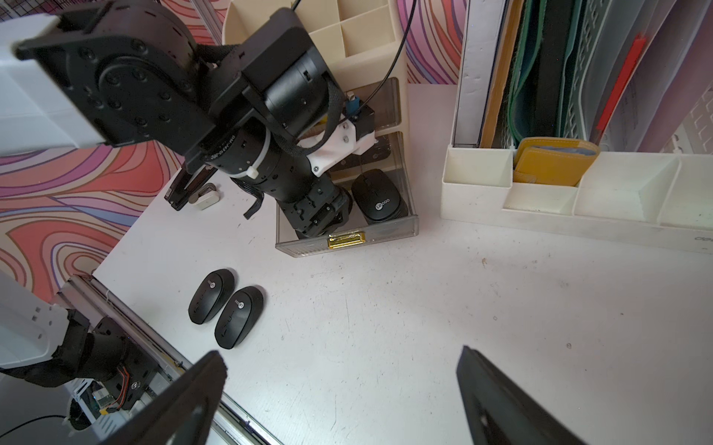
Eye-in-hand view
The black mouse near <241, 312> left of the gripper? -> yes
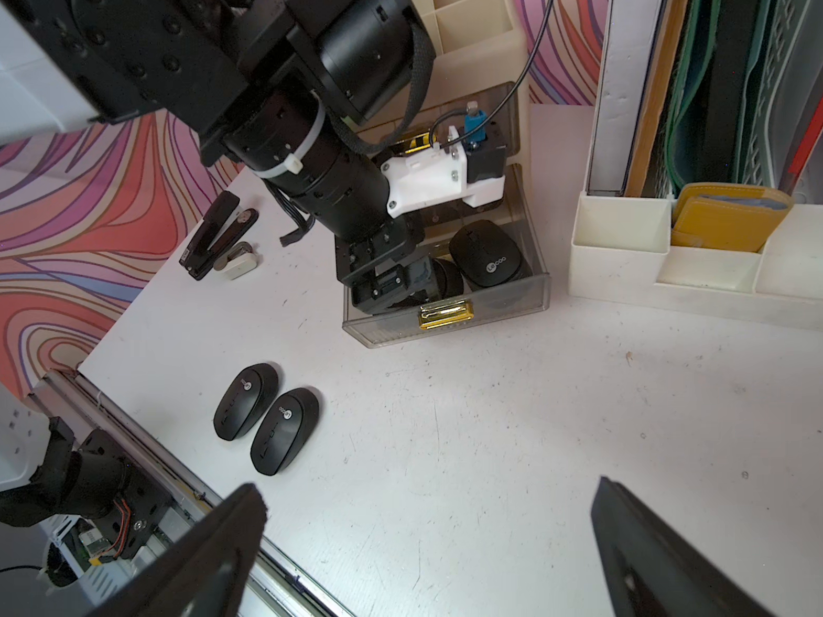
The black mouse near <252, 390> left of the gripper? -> yes
